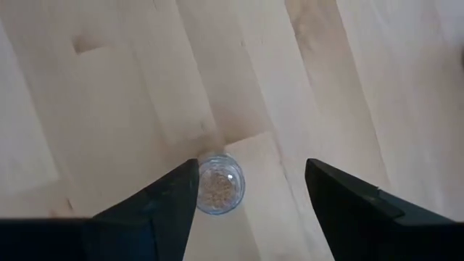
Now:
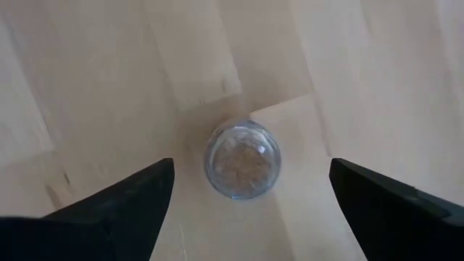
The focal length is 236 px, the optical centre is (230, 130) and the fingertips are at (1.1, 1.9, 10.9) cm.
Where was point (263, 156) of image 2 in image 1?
[231, 181]
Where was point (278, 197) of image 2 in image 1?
[246, 211]
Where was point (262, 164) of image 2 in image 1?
[230, 187]
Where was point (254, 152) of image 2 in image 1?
[224, 179]
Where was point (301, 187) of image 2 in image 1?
[265, 202]
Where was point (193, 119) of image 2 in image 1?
[178, 151]
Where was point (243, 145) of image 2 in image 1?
[216, 174]
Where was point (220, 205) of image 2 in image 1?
[200, 220]
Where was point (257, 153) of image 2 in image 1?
[227, 179]
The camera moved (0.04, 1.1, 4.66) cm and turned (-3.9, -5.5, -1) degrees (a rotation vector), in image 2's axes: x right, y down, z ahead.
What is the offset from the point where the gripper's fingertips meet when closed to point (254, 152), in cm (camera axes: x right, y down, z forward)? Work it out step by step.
Same point in image 1: (224, 179)
Lens distortion: small, but the shift is too small to rely on once the turn is undone
Estimated depth ≈ 11.0 cm
Right of the camera = (x - centre x) * depth / focal length = (254 - 230) * 11.0 / 236 = 1.1 cm
Down from the camera = (y - centre y) * depth / focal length = (152 - 130) * 11.0 / 236 = 1.0 cm
From the fingertips = (right, down, depth) - fingertips = (1.1, 1.0, 11.0) - (1.1, 1.9, 10.9) = (0.0, -0.9, 0.1) cm
If I closed now, would that point be between the fingertips? yes
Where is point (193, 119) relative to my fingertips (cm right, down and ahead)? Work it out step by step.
Same point in image 1: (178, 151)
Lens distortion: small
Corrected for the turn = (178, 151) rotated by (3.9, 5.5, 1) degrees = (201, 134)
Disparity in y = 134 - 119 = 15 px
Pixels from centre = 134 - 130 = 4 px
Depth = (focal length * move down - pixels from centre * move ahead) / disparity = (236 * 1.1 - 4 * 4.66) / 15 = (259.6 - 18.64) / 15 = 240.96 / 15 = 16.1 cm
Right of the camera = (x - centre x) * depth / focal length = (193 - 230) * 16.1 / 236 = -2.5 cm
Down from the camera = (y - centre y) * depth / focal length = (119 - 130) * 16.1 / 236 = -0.8 cm
From the fingertips = (right, down, depth) - fingertips = (-2.5, -0.8, 16.1) - (1.1, 1.9, 10.9) = (-3.6, -2.7, 5.2) cm
If I closed now, would that point be between the fingertips? no
